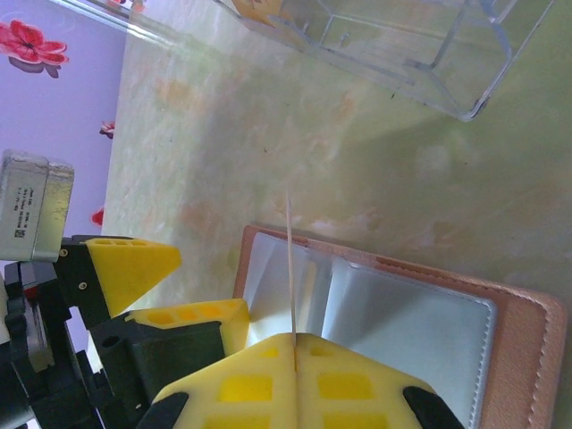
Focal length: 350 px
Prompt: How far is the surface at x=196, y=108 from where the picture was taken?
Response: That's 31.4 cm.

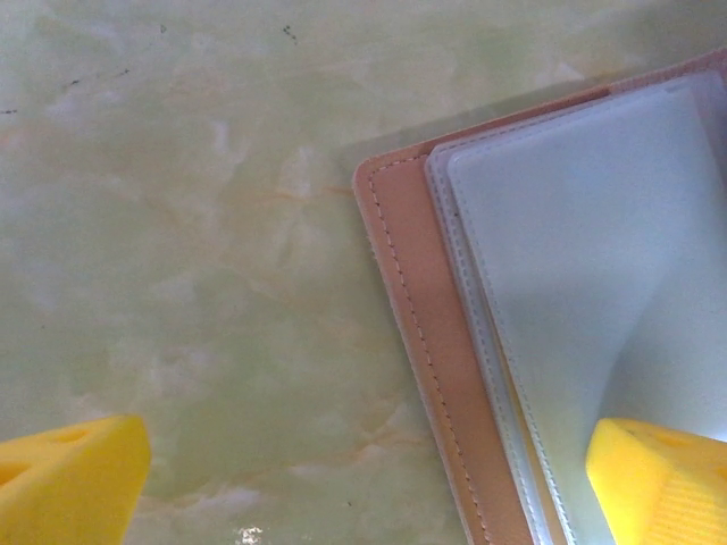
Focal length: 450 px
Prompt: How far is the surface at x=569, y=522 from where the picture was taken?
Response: That's 10.0 cm.

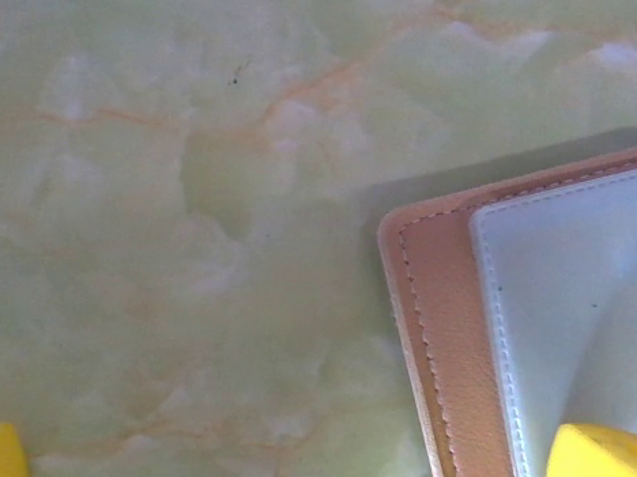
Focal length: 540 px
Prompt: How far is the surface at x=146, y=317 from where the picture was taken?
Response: That's 9.4 cm.

